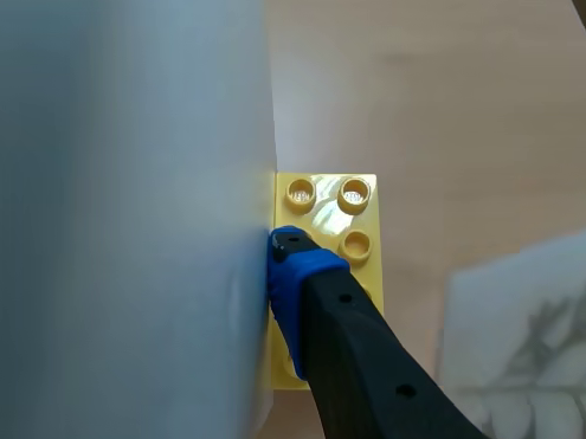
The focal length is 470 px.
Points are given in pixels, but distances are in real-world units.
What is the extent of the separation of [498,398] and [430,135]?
0.12 metres

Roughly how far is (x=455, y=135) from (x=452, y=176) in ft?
0.08

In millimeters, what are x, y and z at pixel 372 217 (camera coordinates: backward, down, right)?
(-151, -1, 26)

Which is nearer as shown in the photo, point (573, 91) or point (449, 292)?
point (449, 292)

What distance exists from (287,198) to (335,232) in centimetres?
1.9

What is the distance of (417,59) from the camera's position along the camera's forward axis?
0.24m

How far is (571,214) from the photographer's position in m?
0.23

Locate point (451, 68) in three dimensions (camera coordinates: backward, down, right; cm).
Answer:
(-24.7, -8.1, 8.5)

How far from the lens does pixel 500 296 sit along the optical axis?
0.666 feet

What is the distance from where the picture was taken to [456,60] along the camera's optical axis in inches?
9.84

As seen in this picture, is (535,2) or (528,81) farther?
(535,2)

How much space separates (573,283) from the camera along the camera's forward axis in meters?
0.21

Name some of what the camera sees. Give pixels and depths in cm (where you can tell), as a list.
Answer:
- table (446, 69): 24.6 cm
- yellow studded brick (322, 193)

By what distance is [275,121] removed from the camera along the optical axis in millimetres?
211

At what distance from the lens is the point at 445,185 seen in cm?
21.8

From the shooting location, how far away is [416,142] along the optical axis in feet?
0.73

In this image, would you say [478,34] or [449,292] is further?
[478,34]

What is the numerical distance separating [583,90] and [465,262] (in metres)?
0.14
